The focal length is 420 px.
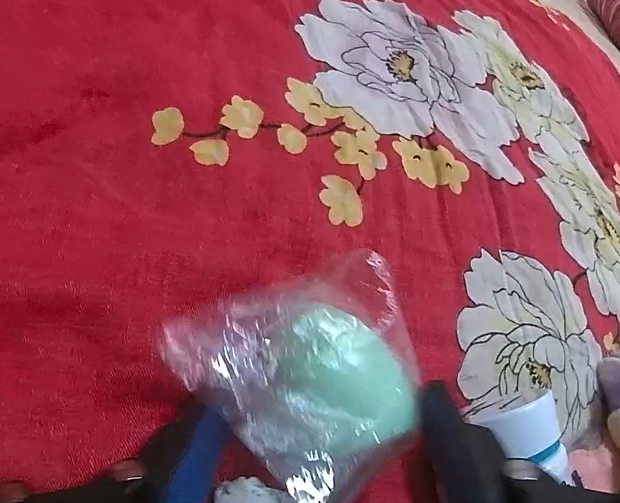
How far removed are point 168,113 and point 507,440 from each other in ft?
0.544

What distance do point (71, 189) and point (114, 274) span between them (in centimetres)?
3.6

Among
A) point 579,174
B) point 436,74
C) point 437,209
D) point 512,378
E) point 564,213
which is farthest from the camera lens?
point 579,174

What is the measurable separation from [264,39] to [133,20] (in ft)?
0.226

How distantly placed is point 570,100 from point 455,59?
171mm

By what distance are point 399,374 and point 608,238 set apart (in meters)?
0.244

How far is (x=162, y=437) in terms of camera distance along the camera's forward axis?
8.4cm

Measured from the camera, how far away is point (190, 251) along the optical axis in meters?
0.130

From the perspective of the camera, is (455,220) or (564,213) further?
(564,213)

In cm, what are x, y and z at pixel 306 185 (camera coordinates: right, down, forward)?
(-0.2, -2.6, 16.2)

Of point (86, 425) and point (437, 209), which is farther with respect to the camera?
point (437, 209)

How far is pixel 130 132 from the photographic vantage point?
0.466ft

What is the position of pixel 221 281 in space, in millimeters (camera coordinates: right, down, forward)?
(-28, 9, 129)

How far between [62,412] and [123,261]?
49 millimetres

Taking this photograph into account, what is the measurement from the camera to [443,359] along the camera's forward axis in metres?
0.151

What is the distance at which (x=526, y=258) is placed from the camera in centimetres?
19.4

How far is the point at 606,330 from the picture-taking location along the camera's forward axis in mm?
201

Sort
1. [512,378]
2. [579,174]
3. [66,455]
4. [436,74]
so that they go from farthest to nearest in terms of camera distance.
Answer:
[579,174], [436,74], [512,378], [66,455]

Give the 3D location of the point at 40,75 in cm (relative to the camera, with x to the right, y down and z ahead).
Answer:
(-11.3, -7.5, 13.7)

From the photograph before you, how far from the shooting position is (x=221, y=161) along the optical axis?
15.1cm

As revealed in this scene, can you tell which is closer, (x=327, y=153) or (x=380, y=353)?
(x=380, y=353)

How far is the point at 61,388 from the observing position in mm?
95

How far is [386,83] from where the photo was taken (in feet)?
0.742
